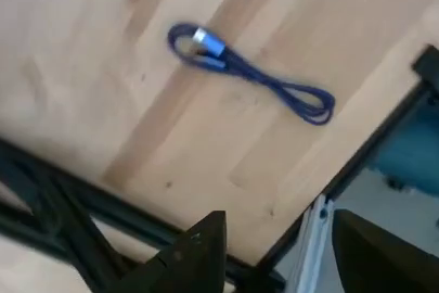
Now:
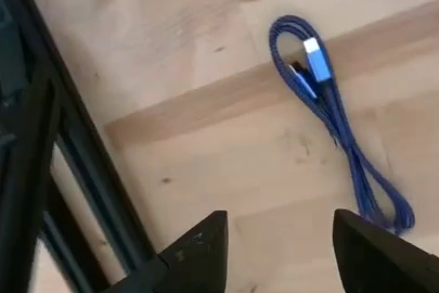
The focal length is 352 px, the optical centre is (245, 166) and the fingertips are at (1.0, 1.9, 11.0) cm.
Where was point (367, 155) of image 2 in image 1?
[280, 78]
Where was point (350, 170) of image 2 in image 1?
[277, 95]
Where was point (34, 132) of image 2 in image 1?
[75, 221]
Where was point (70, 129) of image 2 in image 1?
[89, 199]
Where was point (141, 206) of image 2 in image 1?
[164, 215]
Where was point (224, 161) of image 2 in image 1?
[197, 145]
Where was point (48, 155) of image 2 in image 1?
[96, 230]
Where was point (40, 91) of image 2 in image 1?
[52, 184]
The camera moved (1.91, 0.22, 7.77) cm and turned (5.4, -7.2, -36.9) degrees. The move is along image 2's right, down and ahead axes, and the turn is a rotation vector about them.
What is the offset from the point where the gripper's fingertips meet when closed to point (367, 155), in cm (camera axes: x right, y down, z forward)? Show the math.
Match in image 1: (280, 78)
Lens distortion: small
Without the rotation = (280, 78) rotated by (-5.4, 7.2, 36.9) degrees = (358, 161)
Disparity in x = 358 - 367 = -9 px, too small to triangulate
Estimated depth: about 23.3 cm
Right of the camera = (x - centre x) * depth / focal length = (367 - 245) * 23.3 / 352 = 8.1 cm
Down from the camera = (y - centre y) * depth / focal length = (155 - 166) * 23.3 / 352 = -0.7 cm
From the fingertips = (right, down, depth) - fingertips = (8.1, -0.7, 23.3) - (1.0, 1.9, 11.0) = (7.1, -2.6, 12.3) cm
Would closing now pinch that exact spot? no
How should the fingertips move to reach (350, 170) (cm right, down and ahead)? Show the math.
Match in image 1: (277, 95)
Lens distortion: small
Without the rotation = (277, 95) rotated by (-5.4, 7.2, 36.9) degrees = (346, 173)
Disparity in x = 346 - 350 = -4 px, too small to triangulate
Estimated depth: about 23.2 cm
Right of the camera = (x - centre x) * depth / focal length = (350 - 245) * 23.2 / 352 = 6.9 cm
Down from the camera = (y - centre y) * depth / focal length = (170 - 166) * 23.2 / 352 = 0.3 cm
From the fingertips = (right, down, depth) - fingertips = (6.9, 0.3, 23.2) - (1.0, 1.9, 11.0) = (5.9, -1.6, 12.2) cm
Would closing now pinch that exact spot? no
